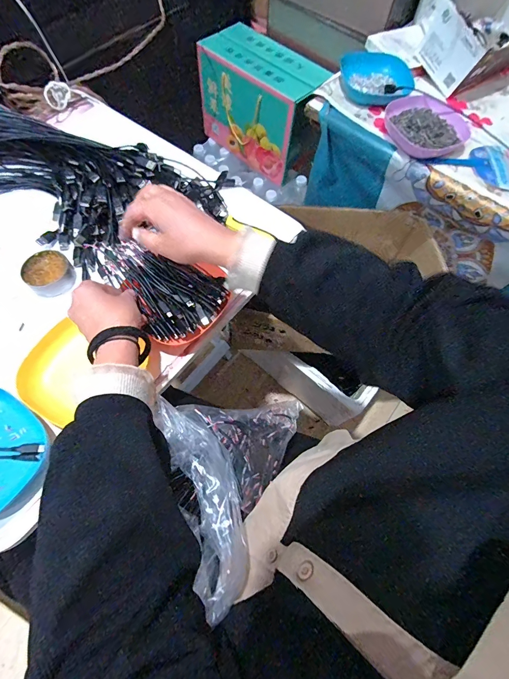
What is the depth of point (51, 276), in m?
0.464
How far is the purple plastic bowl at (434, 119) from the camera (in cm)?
61.6
